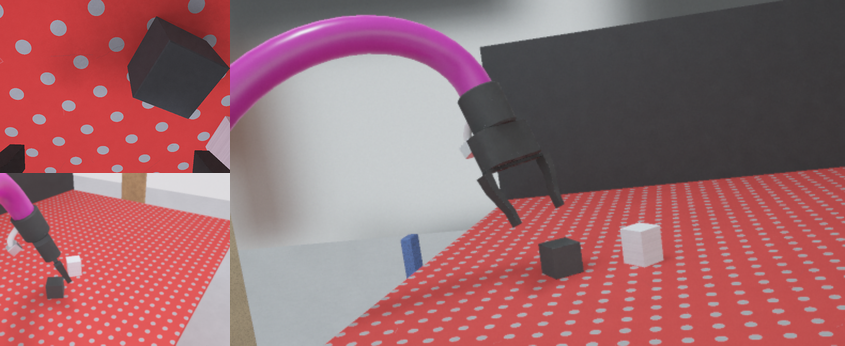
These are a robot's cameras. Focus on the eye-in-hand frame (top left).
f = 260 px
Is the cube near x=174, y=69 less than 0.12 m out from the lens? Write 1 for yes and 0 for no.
0
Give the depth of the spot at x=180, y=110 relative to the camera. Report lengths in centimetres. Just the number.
20.5
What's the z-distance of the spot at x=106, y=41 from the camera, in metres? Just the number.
0.226
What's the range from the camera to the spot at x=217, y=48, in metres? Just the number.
0.234
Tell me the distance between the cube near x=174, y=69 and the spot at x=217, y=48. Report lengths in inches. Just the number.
2.9
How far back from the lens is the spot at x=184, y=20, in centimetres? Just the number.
21.9
